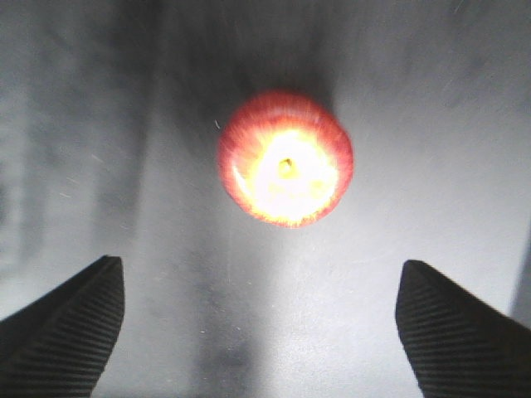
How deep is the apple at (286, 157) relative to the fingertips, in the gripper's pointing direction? 9.9 cm forward.
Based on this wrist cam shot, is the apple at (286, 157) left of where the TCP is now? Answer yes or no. no
